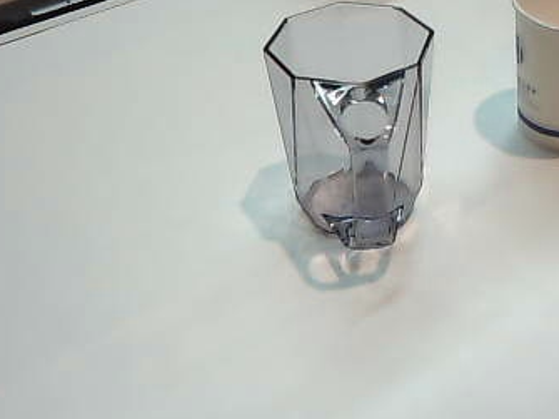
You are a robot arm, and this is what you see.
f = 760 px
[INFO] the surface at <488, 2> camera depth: 0.577m
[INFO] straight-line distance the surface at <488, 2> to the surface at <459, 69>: 0.104m
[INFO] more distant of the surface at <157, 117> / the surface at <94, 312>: the surface at <157, 117>
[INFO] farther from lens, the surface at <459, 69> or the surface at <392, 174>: the surface at <459, 69>
